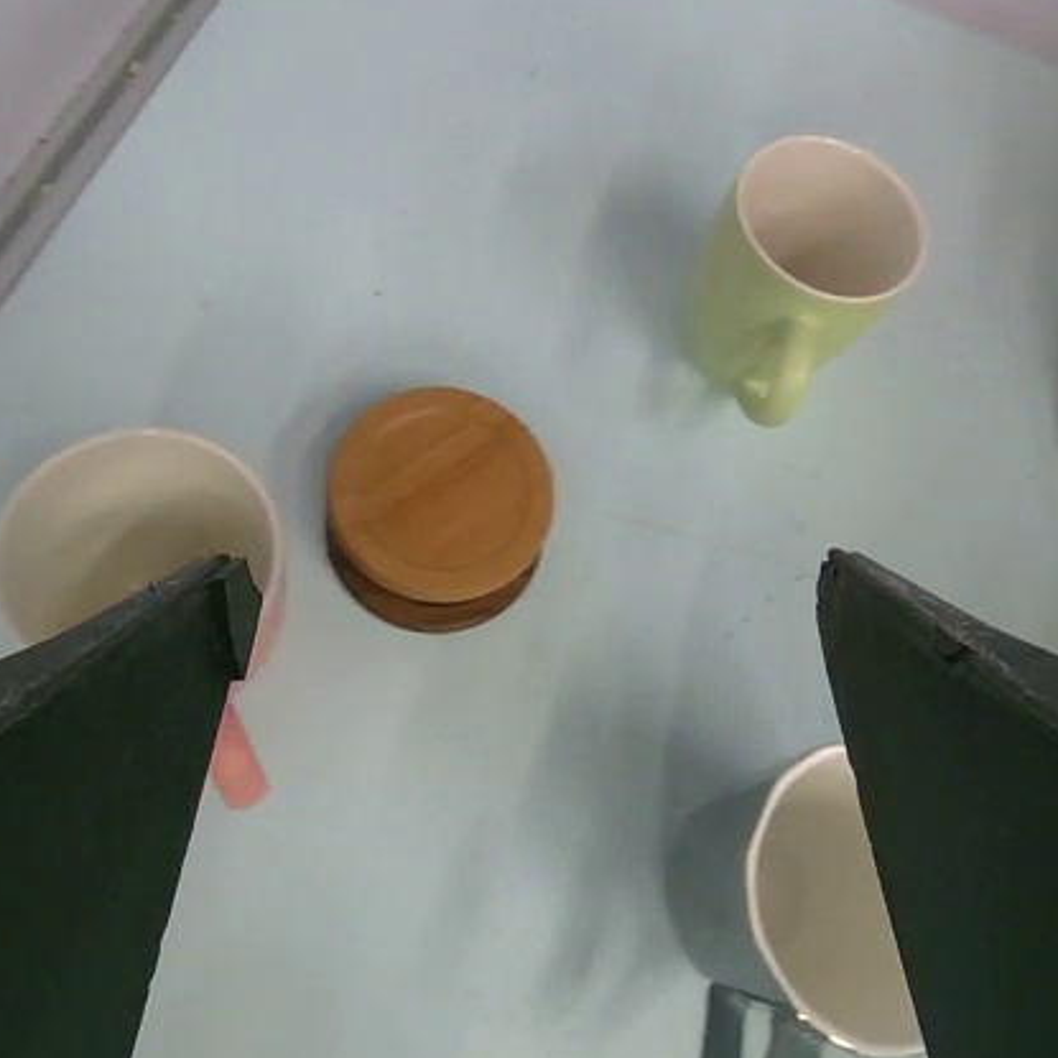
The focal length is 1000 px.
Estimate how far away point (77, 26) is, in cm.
49.2
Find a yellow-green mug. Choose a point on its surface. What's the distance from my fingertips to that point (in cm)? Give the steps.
Where the fingertips would meet: at (526, 584), depth ≈ 14.9 cm
Yellow-green mug: at (817, 243), depth ≈ 44.2 cm
Forward = object depth − fingertip depth = 44.2 − 14.9 = 29.3 cm
Right of the fingertips ≈ 12.5 cm
Down from the fingertips ≈ -11.7 cm
Distance = √(forward² + right² + down²) = √(29.3² + 12.5² + (-11.7)²) = 33.9 cm
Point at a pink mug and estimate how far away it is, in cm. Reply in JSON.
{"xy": [126, 508], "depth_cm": 33.3}
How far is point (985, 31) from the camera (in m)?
0.607
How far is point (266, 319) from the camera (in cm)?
44.6
